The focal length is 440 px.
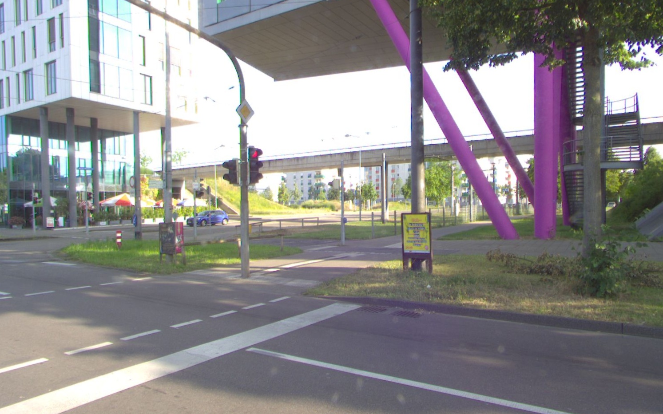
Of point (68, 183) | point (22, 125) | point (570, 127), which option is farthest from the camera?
point (68, 183)

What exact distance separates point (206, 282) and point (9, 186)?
146 ft

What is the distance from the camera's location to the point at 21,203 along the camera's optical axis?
149 ft

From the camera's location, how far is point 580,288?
7.28 m

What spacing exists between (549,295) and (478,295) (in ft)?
4.02

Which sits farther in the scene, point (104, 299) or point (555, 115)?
point (555, 115)

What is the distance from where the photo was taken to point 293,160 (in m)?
51.2

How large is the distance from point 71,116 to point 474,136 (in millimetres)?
37031

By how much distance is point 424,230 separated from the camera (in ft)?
32.0

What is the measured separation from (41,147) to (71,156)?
8.25 metres

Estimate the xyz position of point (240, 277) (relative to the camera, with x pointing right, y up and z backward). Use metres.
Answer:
(-2.10, -1.59, -10.15)

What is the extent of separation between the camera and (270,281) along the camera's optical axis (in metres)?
9.79

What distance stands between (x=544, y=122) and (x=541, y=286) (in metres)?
11.4

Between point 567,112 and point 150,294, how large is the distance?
2484cm

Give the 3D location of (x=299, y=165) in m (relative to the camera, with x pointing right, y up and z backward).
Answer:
(-3.74, 4.67, -50.84)

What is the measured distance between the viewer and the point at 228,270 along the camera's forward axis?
11.5 m

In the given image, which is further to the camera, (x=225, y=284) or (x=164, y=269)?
(x=164, y=269)

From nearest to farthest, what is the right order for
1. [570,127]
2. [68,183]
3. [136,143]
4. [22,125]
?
1. [136,143]
2. [570,127]
3. [22,125]
4. [68,183]

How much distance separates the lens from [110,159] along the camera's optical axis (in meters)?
51.9

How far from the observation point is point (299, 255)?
48.2ft

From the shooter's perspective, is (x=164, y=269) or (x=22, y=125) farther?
(x=22, y=125)

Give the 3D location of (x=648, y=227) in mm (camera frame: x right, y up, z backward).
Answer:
(14697, -936, -19973)

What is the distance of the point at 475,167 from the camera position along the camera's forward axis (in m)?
19.0
